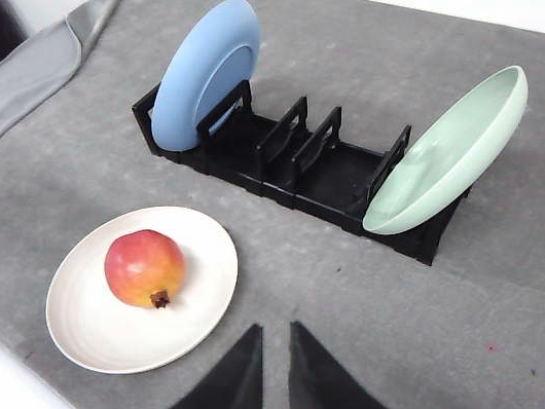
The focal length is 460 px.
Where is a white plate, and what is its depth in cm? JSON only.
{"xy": [109, 336], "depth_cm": 47.4}
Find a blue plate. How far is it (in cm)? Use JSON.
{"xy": [215, 59], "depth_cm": 49.9}
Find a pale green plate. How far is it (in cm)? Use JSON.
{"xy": [406, 188], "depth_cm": 52.4}
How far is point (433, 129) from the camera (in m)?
0.53
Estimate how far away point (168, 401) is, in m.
0.43
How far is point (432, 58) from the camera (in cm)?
70.9
